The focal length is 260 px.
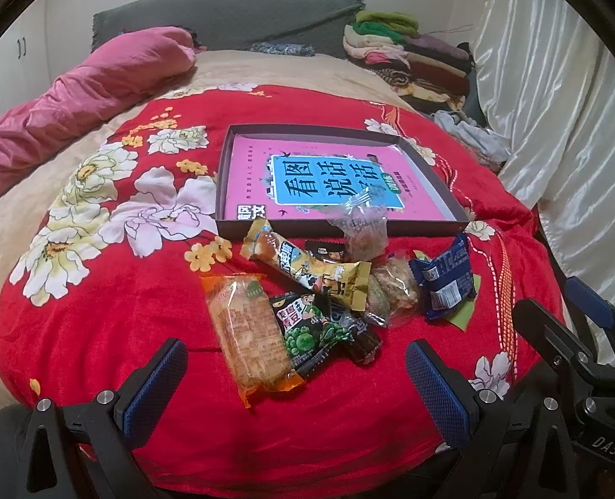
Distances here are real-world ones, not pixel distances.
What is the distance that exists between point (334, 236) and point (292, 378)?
0.141 metres

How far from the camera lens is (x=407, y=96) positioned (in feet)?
4.597

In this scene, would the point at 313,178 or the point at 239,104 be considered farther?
the point at 239,104

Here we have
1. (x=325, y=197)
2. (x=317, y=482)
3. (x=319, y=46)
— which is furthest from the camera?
(x=319, y=46)

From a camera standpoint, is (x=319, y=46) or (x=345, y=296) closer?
(x=345, y=296)

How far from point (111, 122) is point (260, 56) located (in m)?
1.027

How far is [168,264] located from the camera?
0.672 ft

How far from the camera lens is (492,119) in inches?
50.98

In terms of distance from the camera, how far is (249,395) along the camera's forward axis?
16.3 cm

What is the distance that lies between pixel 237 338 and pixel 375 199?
24.3 centimetres

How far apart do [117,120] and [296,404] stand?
0.720 m

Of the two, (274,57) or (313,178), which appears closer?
(313,178)

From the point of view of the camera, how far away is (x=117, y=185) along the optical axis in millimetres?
261

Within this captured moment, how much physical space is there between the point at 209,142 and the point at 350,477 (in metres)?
0.455

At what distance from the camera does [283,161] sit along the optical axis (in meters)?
0.355

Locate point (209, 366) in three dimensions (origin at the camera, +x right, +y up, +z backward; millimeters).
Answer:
(-74, -87, -171)

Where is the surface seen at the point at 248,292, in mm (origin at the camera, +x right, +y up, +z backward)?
(-43, -32, -187)

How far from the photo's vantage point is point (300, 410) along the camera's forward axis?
0.162 m

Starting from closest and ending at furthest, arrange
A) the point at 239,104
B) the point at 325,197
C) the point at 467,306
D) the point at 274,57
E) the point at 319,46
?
the point at 467,306
the point at 325,197
the point at 239,104
the point at 274,57
the point at 319,46

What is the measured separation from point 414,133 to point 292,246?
0.513 metres

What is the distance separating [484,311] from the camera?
0.768ft

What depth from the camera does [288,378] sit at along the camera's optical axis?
165 mm

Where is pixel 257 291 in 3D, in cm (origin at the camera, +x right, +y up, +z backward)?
(-3.8, -3.1, -19.1)
